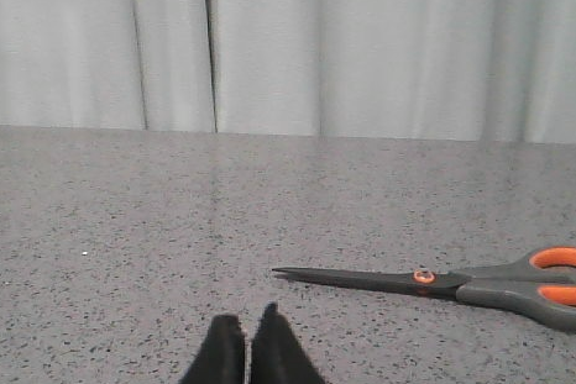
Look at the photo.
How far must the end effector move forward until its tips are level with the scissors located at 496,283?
~17.9 cm

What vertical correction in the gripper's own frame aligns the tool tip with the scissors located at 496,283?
down 8.6 cm

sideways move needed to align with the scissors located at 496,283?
right 13.0 cm

